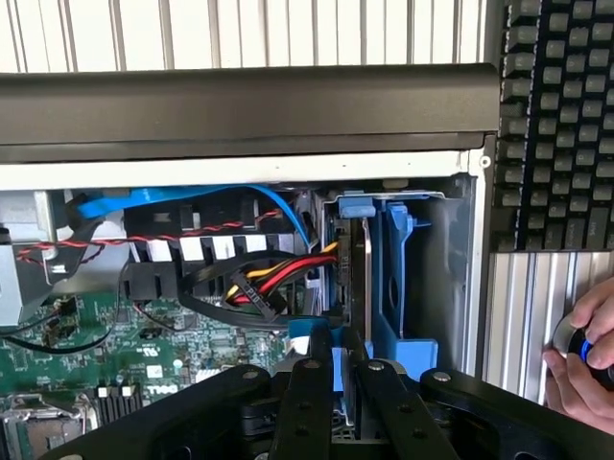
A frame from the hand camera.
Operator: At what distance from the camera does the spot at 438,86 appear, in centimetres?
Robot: That's 15.8 cm.
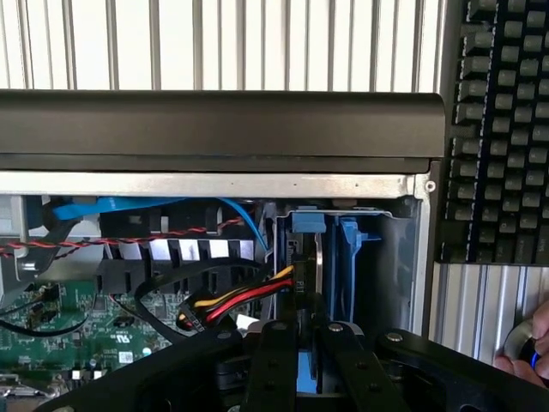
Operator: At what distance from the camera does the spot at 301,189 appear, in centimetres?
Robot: That's 15.2 cm.
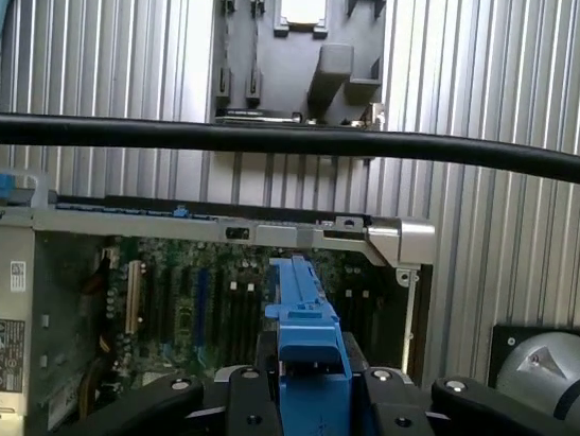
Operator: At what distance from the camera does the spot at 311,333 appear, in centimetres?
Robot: That's 12.1 cm.
